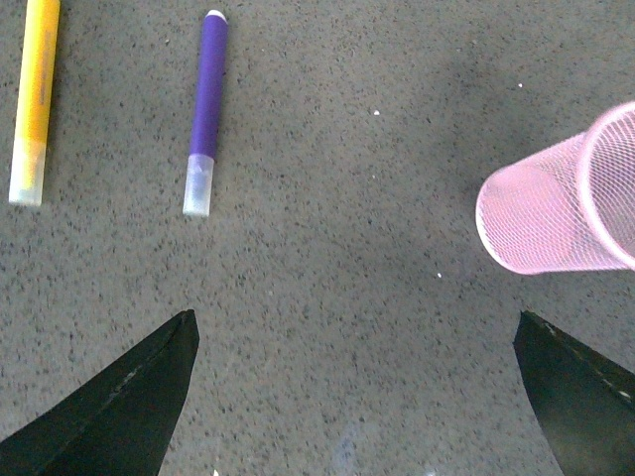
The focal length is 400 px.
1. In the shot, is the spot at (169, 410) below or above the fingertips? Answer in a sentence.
The spot at (169, 410) appears below the fingertips in the shot.
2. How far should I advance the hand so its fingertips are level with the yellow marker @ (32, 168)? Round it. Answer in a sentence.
The forward distance from the fingertips along the gripper's pointing direction to the yellow marker @ (32, 168) is 14 cm.
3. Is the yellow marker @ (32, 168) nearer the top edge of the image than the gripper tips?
Yes.
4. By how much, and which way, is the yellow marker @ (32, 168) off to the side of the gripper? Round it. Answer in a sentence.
The left/right displacement of the yellow marker @ (32, 168) relative to the tool tip is 17 cm left.
